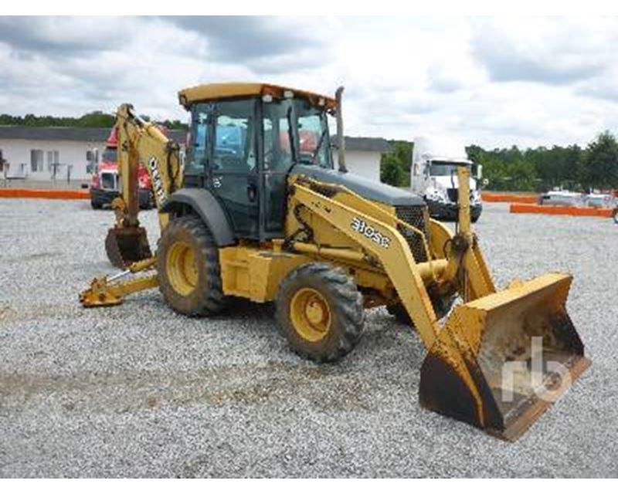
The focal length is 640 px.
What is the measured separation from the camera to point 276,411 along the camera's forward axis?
15.6 feet

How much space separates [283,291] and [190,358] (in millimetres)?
1053

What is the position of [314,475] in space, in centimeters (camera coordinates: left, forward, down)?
(-3, 385, 138)

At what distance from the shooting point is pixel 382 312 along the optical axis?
7.64 m

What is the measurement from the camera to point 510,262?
39.9 ft

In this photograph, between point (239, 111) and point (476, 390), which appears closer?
point (476, 390)

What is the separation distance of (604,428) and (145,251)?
6.79 m

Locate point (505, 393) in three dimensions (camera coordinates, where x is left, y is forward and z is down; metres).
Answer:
(-1.50, 4.87, 1.12)

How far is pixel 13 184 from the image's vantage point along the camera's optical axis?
3606cm

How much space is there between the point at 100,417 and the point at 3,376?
1.30 m

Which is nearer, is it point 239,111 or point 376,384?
point 376,384

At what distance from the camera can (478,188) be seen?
20.8m

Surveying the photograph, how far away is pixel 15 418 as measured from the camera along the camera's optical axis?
4.48 meters

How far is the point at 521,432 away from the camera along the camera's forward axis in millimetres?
4449

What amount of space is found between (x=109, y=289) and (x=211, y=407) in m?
3.35

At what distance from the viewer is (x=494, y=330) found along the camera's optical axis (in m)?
5.30

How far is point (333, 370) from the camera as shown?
5.59 m

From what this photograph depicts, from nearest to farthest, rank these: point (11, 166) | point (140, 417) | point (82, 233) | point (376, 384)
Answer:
point (140, 417), point (376, 384), point (82, 233), point (11, 166)

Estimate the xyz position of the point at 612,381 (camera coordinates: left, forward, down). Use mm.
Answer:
(-2646, 5562, 1176)

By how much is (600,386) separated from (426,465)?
2.26 m

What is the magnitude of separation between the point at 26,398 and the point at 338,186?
333 centimetres

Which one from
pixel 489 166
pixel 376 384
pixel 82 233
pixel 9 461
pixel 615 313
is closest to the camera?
pixel 9 461

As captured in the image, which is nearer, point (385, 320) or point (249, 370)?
point (249, 370)
